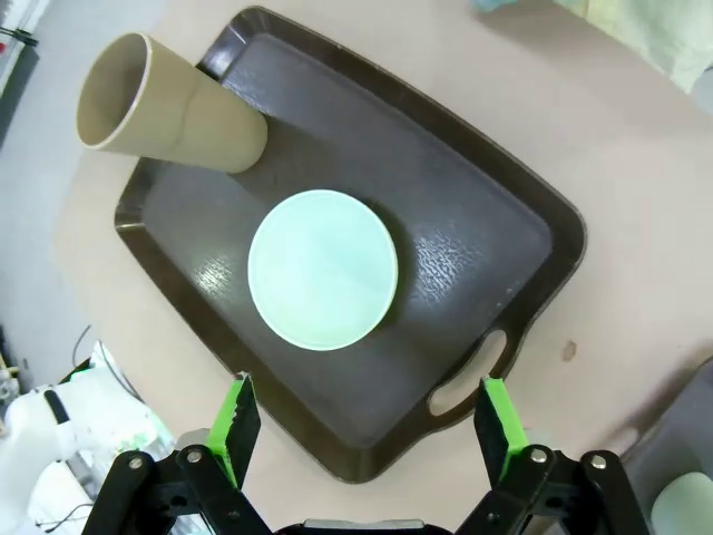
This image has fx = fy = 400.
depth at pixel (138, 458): 91 mm.
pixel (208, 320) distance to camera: 373 mm.
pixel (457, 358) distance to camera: 306 mm.
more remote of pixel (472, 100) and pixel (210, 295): Pixel (210, 295).
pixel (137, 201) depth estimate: 407 mm.
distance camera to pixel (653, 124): 247 mm.
